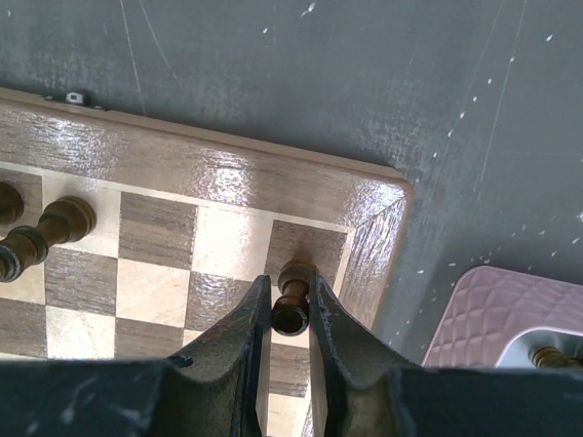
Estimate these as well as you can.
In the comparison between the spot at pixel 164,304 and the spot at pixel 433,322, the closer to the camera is the spot at pixel 164,304.
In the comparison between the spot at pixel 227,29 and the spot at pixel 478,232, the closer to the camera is the spot at pixel 227,29.
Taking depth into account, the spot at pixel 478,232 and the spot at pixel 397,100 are 8 centimeters apart.
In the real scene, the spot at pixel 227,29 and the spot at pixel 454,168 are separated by 11 centimeters, point to point.
